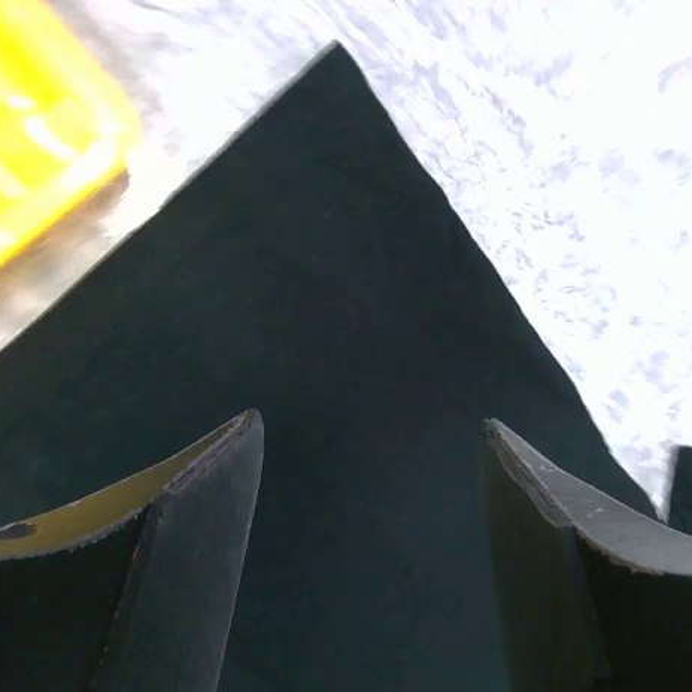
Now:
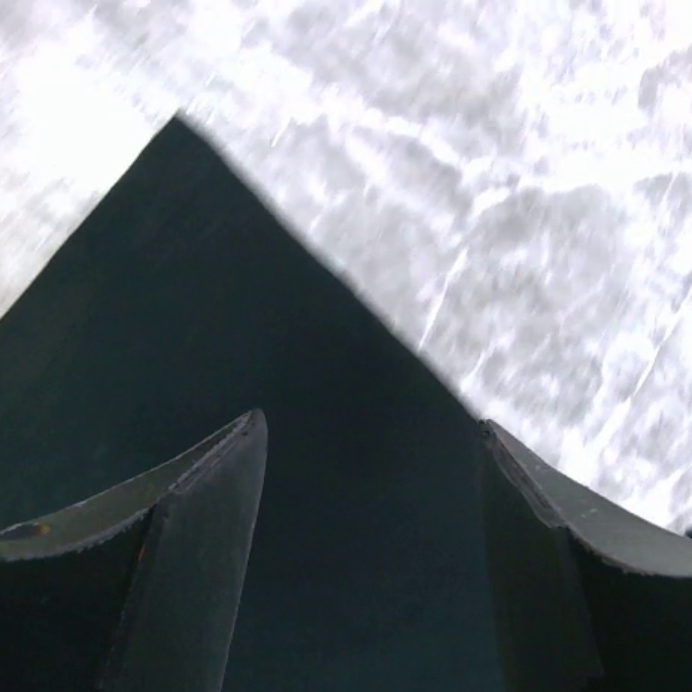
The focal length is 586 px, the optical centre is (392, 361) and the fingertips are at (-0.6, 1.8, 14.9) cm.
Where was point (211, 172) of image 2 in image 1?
[353, 89]
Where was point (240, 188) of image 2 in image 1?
[372, 107]
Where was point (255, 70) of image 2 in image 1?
[390, 18]
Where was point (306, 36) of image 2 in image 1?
[429, 0]
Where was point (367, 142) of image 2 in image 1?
[464, 87]
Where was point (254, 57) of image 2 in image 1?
[390, 8]
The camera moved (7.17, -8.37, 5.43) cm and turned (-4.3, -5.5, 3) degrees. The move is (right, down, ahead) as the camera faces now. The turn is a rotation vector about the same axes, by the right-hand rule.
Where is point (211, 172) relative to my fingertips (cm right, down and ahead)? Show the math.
In image 1: (353, 89)
Lens distortion: small
Without the rotation = (353, 89) rotated by (4.3, 5.5, -3) degrees = (393, 35)
Parallax in x = 393 - 211 = 182 px
Pixels from centre = 393 - 392 = 1 px
Depth = (focal length * move right - pixels from centre * move ahead) / parallax = (586 * 7.17 - 1 * 5.43) / 182 = (4201.62 - 5.43) / 182 = 4196.19 / 182 = 23.1 cm
Right of the camera = (x - centre x) * depth / focal length = (211 - 392) * 23.1 / 586 = -7.1 cm
Down from the camera = (y - centre y) * depth / focal length = (172 - 361) * 23.1 / 586 = -7.5 cm
Offset = (right, down, depth) - fingertips = (-7.1, -7.5, 23.1) - (-0.6, 1.8, 14.9) = (-6.5, -9.3, 8.2) cm
Between the fingers? no
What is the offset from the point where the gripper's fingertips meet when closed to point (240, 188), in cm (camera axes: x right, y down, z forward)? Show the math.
In image 1: (372, 107)
Lens distortion: small
Without the rotation = (372, 107) rotated by (4.3, 5.5, -3) degrees = (414, 53)
Parallax in x = 414 - 240 = 174 px
Pixels from centre = 414 - 392 = 22 px
Depth = (focal length * move right - pixels from centre * move ahead) / parallax = (586 * 7.17 - 22 * 5.43) / 174 = (4201.62 - 119.46) / 174 = 4082.16 / 174 = 23.5 cm
Right of the camera = (x - centre x) * depth / focal length = (240 - 392) * 23.5 / 586 = -6.1 cm
Down from the camera = (y - centre y) * depth / focal length = (188 - 361) * 23.5 / 586 = -6.9 cm
Offset = (right, down, depth) - fingertips = (-6.1, -6.9, 23.5) - (-0.6, 1.8, 14.9) = (-5.5, -8.7, 8.6) cm
Between the fingers? no
